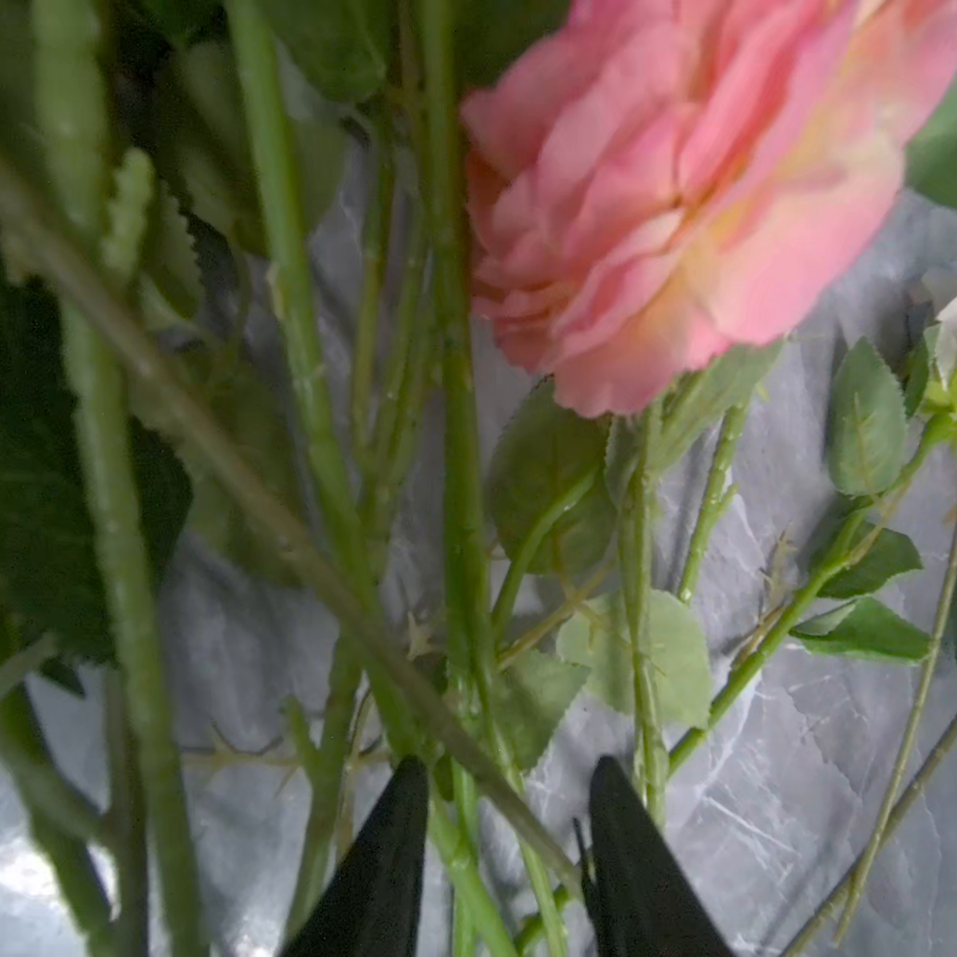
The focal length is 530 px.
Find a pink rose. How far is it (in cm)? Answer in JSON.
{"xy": [688, 137], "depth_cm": 6.3}
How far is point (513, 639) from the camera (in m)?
0.13
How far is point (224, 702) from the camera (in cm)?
11.0
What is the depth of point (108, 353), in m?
0.06
